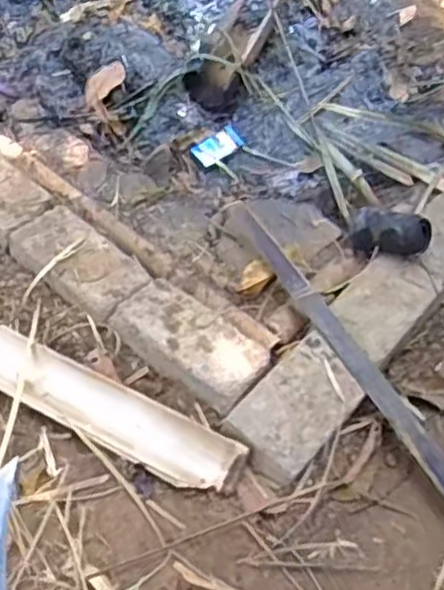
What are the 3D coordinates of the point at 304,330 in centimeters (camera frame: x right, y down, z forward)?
(11.7, 4.9, 107.4)

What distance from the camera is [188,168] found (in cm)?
139.1

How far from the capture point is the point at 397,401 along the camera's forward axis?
0.99 m

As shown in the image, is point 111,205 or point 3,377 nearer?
point 3,377

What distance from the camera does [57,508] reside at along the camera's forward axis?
2.910 ft

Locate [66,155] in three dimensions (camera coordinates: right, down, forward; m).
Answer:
(-0.278, -0.250, 1.263)

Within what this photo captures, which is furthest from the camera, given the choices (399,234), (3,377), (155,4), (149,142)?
(155,4)

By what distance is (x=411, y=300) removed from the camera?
3.625 feet

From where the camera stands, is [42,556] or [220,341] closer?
[42,556]

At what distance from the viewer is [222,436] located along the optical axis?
0.91 metres

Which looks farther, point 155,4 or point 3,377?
point 155,4

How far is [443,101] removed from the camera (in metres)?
1.58

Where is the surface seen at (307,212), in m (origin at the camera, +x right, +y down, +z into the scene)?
(0.144, -0.142, 1.232)

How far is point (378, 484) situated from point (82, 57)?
1022 millimetres

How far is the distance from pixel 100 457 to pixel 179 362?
6.00 inches

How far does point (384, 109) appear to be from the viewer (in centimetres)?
159.4

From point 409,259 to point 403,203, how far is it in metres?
0.18

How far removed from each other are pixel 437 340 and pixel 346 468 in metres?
0.30

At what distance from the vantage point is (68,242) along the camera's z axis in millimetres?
1091

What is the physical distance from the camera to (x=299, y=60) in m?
1.57

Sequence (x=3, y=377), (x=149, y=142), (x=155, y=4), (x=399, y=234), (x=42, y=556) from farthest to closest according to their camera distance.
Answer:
(x=155, y=4), (x=149, y=142), (x=399, y=234), (x=3, y=377), (x=42, y=556)

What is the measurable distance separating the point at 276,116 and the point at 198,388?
73.1cm

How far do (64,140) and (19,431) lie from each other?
0.57 metres
